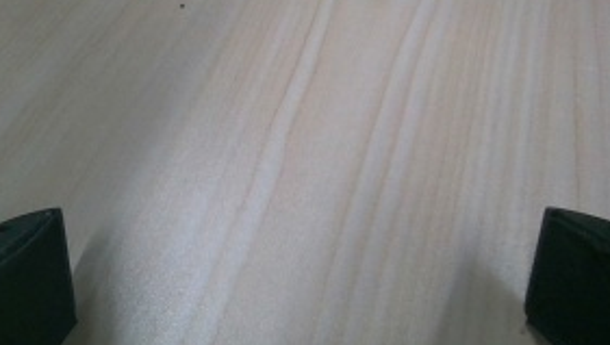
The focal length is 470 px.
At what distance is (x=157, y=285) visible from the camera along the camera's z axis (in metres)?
0.096

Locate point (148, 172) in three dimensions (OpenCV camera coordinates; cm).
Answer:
(-3.7, 0.0, 10.9)

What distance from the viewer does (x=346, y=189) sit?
0.370 feet

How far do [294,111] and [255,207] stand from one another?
0.029 m

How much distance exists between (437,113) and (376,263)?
4.5 cm

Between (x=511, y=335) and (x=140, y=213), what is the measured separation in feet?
0.273

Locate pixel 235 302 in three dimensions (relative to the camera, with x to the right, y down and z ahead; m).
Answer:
(-0.015, 0.027, 0.096)

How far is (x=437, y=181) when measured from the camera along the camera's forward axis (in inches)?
4.59

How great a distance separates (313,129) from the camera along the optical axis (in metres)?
0.120

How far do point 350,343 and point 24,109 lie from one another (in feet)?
0.318

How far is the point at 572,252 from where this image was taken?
0.078 metres

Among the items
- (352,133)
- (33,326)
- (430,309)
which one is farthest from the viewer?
(352,133)

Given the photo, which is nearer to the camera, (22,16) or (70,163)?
(70,163)

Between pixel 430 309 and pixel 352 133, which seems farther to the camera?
pixel 352 133

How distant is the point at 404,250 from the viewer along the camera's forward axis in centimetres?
10.7

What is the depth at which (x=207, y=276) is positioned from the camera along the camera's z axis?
0.098 meters

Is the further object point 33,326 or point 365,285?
point 365,285

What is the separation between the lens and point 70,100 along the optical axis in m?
0.116

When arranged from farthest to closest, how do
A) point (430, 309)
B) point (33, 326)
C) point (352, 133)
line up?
point (352, 133), point (430, 309), point (33, 326)

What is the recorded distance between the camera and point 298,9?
5.55 inches

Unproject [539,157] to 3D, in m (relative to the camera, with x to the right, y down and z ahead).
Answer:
(0.057, -0.004, 0.124)

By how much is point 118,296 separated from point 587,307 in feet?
0.276

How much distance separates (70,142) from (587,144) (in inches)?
5.09
